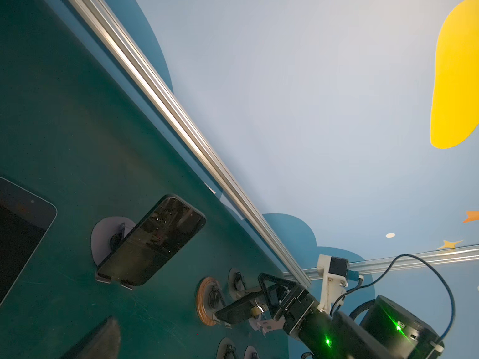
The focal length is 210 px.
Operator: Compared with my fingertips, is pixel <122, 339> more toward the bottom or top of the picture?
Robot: Bottom.
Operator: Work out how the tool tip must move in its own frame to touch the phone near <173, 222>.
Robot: Left: 0.061 m, down: 0.050 m, forward: 0.161 m.
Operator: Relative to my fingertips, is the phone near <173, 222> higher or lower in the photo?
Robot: Higher.
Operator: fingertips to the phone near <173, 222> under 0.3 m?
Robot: Yes.
